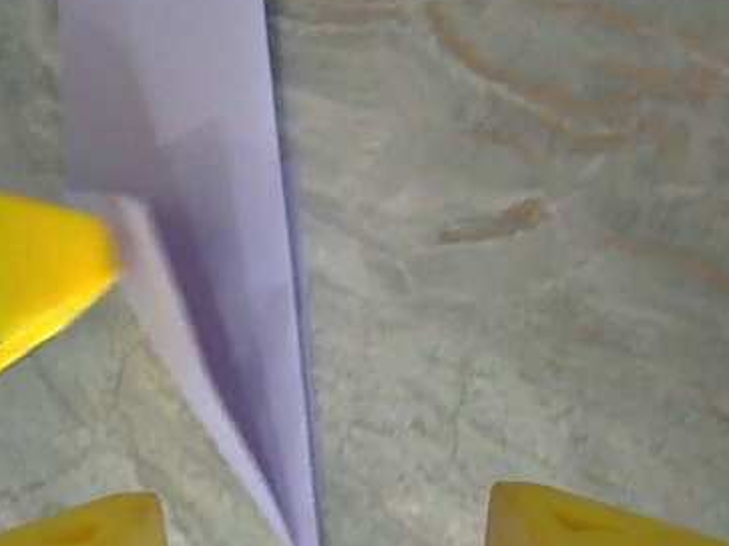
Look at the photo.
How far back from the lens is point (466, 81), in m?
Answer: Maybe 0.162 m.
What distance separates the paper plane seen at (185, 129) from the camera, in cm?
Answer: Somewhere near 21.3 cm.
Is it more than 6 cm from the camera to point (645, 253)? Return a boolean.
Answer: true
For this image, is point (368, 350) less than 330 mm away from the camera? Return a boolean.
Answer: true
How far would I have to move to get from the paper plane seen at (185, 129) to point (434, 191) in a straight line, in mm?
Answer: The distance is about 82 mm.
